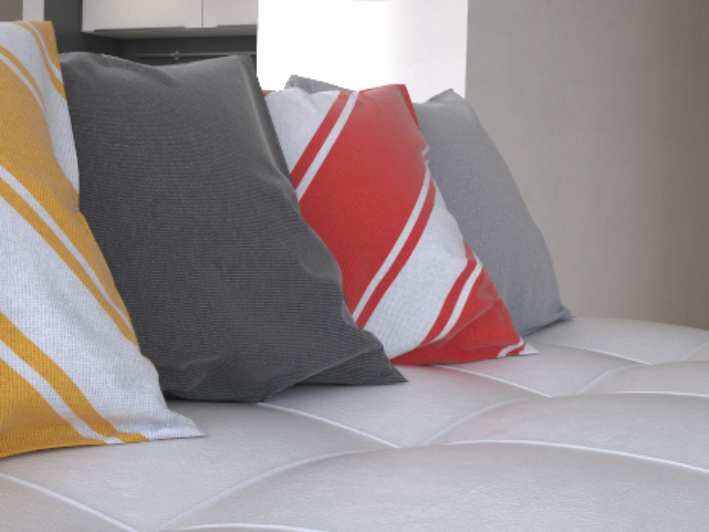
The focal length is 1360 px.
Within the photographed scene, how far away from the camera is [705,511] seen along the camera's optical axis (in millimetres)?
1090

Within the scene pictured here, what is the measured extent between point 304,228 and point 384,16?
8.66ft

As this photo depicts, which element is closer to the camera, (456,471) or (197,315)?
(456,471)

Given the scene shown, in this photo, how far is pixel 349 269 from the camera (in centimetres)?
172

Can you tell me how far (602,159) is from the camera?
492 centimetres

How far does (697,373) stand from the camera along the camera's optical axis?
1.79 m

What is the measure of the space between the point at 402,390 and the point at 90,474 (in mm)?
519

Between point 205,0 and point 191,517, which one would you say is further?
point 205,0

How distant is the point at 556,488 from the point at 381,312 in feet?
2.28

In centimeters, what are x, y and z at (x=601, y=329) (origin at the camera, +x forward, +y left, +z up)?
(229, -42, -11)

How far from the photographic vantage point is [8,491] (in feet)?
3.56

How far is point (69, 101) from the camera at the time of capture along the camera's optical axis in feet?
4.81

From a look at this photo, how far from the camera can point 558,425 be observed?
4.57 feet

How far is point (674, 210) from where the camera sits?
5645 mm

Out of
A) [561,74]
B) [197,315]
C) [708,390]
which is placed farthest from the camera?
[561,74]

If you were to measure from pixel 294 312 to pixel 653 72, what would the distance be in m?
4.10

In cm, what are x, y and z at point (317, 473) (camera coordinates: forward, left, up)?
(115, 3, -17)

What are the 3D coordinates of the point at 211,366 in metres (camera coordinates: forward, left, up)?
(1.45, 0.15, -0.11)

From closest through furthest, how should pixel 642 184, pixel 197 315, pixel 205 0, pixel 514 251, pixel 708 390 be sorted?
pixel 197 315 → pixel 708 390 → pixel 514 251 → pixel 642 184 → pixel 205 0

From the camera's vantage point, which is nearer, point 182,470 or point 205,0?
point 182,470

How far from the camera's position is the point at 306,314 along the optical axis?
1525 mm

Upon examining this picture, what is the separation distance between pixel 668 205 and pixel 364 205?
4.02 meters

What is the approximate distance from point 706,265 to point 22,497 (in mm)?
5337
